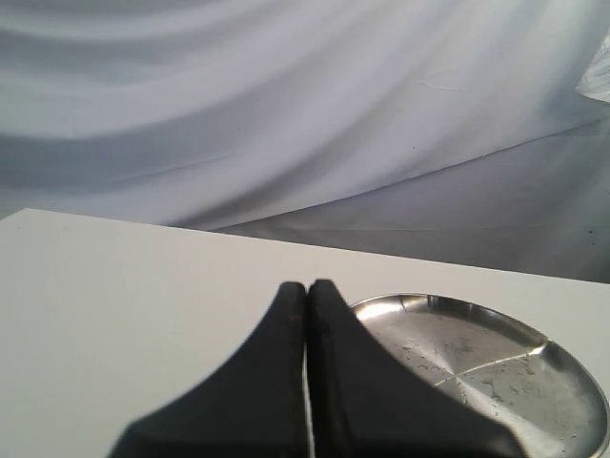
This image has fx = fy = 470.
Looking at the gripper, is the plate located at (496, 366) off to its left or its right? right
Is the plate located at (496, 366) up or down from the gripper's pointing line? down
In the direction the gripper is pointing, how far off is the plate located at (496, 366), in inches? 11.6 in
